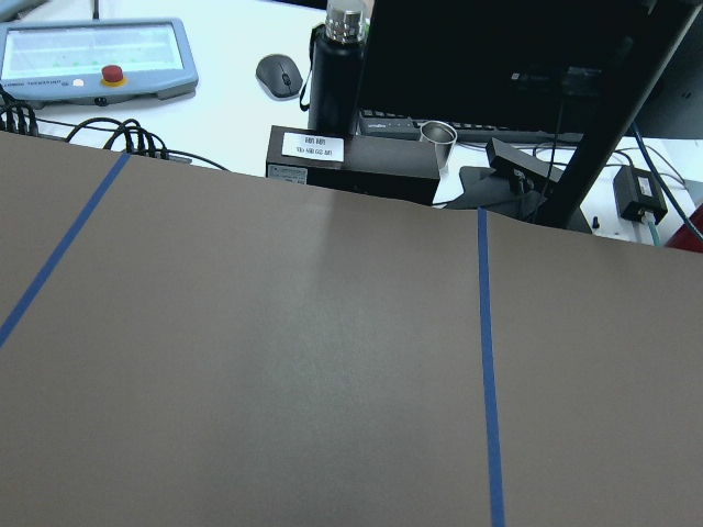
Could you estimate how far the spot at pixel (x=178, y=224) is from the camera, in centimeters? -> 49.2 cm.
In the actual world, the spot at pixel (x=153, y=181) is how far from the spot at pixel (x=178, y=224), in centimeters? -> 6.8 cm.
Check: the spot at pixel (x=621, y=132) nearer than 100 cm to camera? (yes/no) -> Yes.
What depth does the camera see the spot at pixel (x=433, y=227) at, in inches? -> 21.0 in.
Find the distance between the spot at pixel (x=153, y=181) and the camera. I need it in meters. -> 0.524 m.
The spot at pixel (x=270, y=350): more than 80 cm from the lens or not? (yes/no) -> No.
